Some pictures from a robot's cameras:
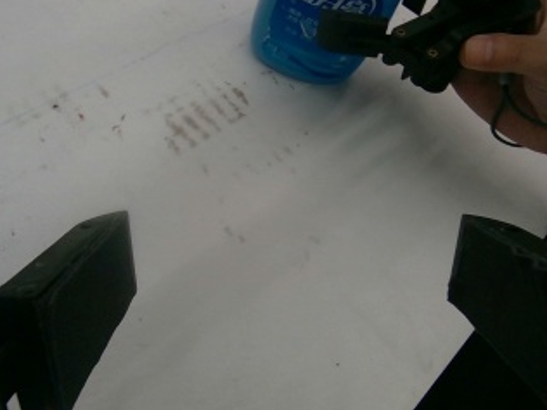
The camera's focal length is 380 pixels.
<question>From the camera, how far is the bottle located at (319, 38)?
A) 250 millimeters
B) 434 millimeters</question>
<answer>A) 250 millimeters</answer>
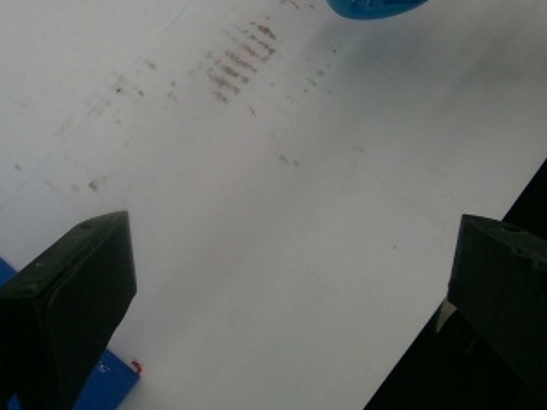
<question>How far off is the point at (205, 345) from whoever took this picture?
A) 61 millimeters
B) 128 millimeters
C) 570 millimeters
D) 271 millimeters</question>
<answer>D) 271 millimeters</answer>
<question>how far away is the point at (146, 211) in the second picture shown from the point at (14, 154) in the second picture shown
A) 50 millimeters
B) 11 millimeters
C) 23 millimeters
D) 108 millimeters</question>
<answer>D) 108 millimeters</answer>
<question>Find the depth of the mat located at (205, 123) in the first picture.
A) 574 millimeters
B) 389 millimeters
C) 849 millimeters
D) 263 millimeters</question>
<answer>D) 263 millimeters</answer>
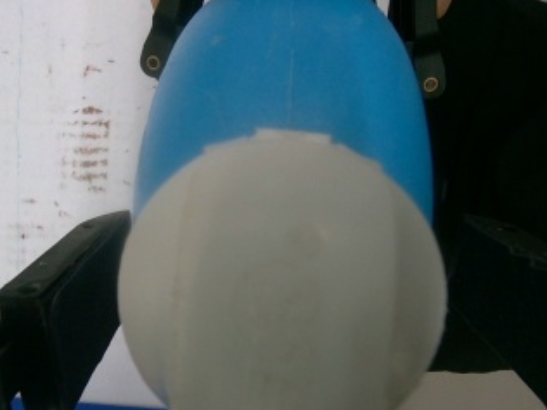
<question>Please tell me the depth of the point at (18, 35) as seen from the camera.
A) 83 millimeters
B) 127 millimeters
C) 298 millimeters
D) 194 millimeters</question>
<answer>C) 298 millimeters</answer>
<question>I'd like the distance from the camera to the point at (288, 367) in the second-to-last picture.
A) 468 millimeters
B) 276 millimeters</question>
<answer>B) 276 millimeters</answer>
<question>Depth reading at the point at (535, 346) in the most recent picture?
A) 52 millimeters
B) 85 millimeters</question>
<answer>B) 85 millimeters</answer>
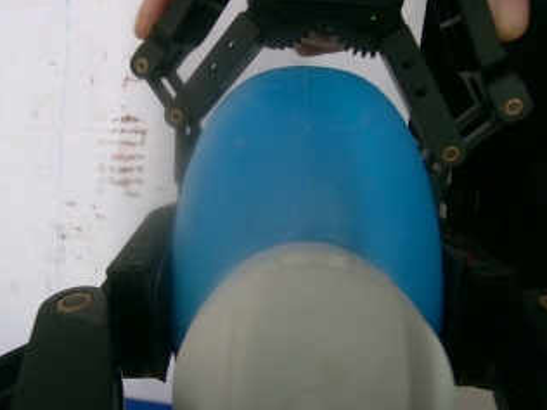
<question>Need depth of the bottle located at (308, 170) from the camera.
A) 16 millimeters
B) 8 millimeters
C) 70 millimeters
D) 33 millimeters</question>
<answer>C) 70 millimeters</answer>
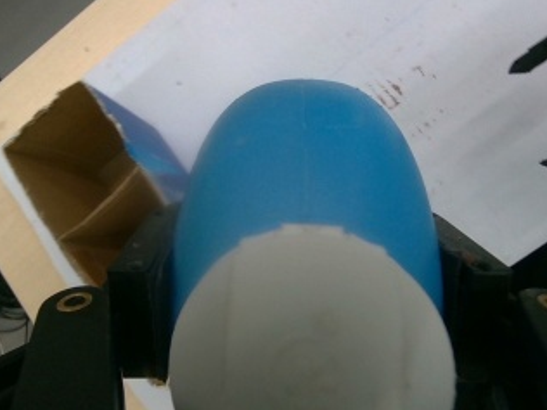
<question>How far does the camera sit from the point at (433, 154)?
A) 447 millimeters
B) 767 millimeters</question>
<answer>A) 447 millimeters</answer>
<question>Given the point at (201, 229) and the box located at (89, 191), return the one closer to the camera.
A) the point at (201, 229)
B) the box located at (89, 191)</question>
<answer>A) the point at (201, 229)</answer>
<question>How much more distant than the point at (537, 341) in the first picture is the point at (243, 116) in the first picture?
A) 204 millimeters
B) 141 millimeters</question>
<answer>A) 204 millimeters</answer>
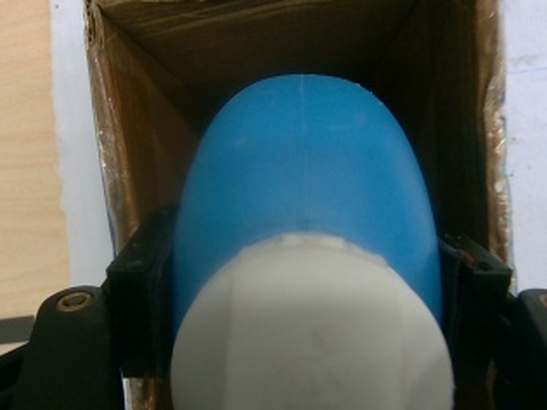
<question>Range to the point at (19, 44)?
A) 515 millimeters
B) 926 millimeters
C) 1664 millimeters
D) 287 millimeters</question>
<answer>D) 287 millimeters</answer>
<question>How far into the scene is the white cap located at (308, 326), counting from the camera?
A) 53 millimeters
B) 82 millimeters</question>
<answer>A) 53 millimeters</answer>
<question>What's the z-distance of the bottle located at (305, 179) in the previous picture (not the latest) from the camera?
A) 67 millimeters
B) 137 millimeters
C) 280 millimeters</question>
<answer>A) 67 millimeters</answer>
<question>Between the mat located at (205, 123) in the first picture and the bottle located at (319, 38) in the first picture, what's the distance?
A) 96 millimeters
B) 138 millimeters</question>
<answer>A) 96 millimeters</answer>
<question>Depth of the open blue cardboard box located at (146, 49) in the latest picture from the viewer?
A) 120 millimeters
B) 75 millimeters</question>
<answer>A) 120 millimeters</answer>
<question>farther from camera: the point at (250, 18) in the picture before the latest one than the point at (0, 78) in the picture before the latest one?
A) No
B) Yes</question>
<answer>A) No</answer>
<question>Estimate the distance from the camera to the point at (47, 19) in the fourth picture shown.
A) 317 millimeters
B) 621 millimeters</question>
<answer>A) 317 millimeters</answer>
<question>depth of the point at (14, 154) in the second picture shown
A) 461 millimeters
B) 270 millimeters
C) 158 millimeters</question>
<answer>B) 270 millimeters</answer>
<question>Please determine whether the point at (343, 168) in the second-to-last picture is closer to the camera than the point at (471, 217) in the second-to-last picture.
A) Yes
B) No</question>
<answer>A) Yes</answer>
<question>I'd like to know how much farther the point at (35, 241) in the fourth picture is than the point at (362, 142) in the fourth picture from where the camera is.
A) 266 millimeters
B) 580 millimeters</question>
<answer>A) 266 millimeters</answer>
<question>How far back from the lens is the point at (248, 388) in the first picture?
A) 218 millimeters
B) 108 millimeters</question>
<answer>A) 218 millimeters</answer>
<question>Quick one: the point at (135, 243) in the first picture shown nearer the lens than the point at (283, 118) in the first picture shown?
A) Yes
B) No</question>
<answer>A) Yes</answer>
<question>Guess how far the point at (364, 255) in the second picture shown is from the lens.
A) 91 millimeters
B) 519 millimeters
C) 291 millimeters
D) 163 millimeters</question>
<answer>C) 291 millimeters</answer>
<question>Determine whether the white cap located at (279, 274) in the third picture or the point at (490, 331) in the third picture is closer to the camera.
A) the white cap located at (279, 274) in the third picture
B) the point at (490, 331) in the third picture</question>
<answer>A) the white cap located at (279, 274) in the third picture</answer>
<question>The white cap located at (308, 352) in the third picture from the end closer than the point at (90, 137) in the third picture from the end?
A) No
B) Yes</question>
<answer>B) Yes</answer>
